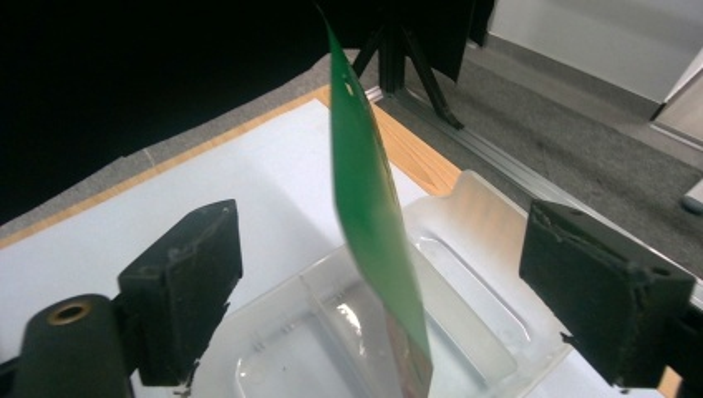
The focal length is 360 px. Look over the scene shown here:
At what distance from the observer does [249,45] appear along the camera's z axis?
1.245 metres

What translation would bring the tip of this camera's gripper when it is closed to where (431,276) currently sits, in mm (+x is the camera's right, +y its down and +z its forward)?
(49, 49, 144)

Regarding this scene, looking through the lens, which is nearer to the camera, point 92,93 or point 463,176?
point 463,176

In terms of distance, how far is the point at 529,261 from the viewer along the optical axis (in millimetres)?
92

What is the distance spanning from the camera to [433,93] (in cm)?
135.9

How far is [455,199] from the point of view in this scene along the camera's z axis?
0.953ft

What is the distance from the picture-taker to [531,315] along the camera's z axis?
0.910ft

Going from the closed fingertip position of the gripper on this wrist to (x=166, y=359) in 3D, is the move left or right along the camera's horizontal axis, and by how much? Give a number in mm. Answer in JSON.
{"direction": "left", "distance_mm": 44}

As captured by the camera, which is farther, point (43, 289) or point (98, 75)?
point (98, 75)

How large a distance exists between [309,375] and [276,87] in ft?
4.383

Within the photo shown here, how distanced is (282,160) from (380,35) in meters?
1.142

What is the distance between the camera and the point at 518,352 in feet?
0.876

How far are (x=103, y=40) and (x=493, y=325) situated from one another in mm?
1156

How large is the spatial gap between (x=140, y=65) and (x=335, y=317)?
109.3 centimetres

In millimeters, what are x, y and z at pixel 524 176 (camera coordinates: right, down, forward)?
(573, -72, 1183)

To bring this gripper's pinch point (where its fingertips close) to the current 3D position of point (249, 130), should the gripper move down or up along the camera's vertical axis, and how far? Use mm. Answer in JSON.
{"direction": "up", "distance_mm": 95}

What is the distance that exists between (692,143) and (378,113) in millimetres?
1350

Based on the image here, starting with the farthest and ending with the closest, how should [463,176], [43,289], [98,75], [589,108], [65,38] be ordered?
[589,108] → [98,75] → [65,38] → [43,289] → [463,176]

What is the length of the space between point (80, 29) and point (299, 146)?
0.873 metres

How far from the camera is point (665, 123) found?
1281 millimetres

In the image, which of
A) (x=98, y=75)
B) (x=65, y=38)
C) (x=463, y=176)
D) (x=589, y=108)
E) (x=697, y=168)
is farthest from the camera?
(x=589, y=108)

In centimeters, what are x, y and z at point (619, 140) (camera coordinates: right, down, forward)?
(94.5, -20.6, 125.9)

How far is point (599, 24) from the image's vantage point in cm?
126.6

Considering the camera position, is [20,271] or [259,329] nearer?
[259,329]

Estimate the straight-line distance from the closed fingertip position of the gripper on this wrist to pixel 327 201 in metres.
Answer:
0.266

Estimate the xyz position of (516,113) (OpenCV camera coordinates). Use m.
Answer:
(0.639, -0.328, 1.386)

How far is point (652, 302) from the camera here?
6.1 centimetres
